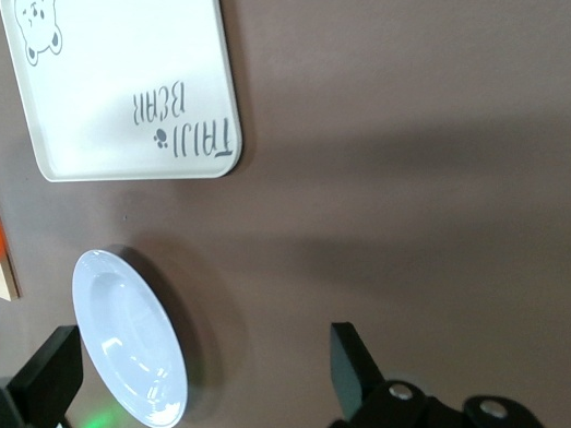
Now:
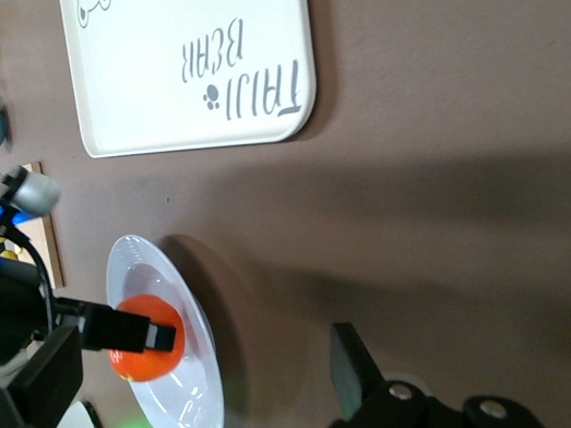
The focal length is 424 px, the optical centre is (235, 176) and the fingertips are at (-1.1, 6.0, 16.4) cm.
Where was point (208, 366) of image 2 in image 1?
[171, 349]
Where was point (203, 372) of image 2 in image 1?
[166, 355]
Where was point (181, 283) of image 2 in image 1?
[145, 285]
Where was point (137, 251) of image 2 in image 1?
[100, 262]
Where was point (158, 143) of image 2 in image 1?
[114, 172]
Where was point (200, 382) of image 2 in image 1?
[164, 364]
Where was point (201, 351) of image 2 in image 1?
[163, 337]
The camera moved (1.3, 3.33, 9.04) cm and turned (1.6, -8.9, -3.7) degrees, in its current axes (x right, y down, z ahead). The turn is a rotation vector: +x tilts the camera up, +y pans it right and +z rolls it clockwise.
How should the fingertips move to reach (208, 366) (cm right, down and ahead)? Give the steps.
Same point in image 1: (171, 349)
Lens distortion: small
Corrected for the turn = (171, 349) rotated by (-1.6, 8.9, 3.7) degrees = (226, 358)
Disparity in x = 226 − 208 = 18 px
Pixels from centre = 226 − 235 = -9 px
Depth = (focal length × move right − pixels from centre × move ahead) / disparity = (424 × 1.3 − (-9) × 9.04) / 18 = (551.2 − (-81.36)) / 18 = 632.56 / 18 = 35.1 cm
Right of the camera ≈ -2.2 cm
Down from the camera ≈ 15.9 cm
Offset = (right, down, depth) − fingertips = (-2.2, 15.9, 35.1) − (-1.1, 6.0, 16.4) = (-1.1, 9.9, 18.7) cm
Between the fingers? no
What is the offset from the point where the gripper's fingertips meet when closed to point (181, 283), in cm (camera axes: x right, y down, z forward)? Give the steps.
Same point in image 1: (145, 285)
Lens distortion: small
Corrected for the turn = (145, 285) rotated by (-1.6, 8.9, 3.7) degrees = (205, 291)
Disparity in x = 205 − 181 = 24 px
Pixels from centre = 205 − 235 = -30 px
Depth = (focal length × move right − pixels from centre × move ahead) / disparity = (424 × 1.3 − (-30) × 9.04) / 24 = (551.2 − (-271.2)) / 24 = 822.4 / 24 = 34.3 cm
Right of the camera = (x − centre x) × depth / focal length = (181 − 235) × 34.3 / 424 = -4.4 cm
Down from the camera = (y − centre y) × depth / focal length = (283 − 176) × 34.3 / 424 = 8.7 cm
Offset = (right, down, depth) − fingertips = (-4.4, 8.7, 34.3) − (-1.1, 6.0, 16.4) = (-3.3, 2.7, 17.9) cm
Between the fingers? no
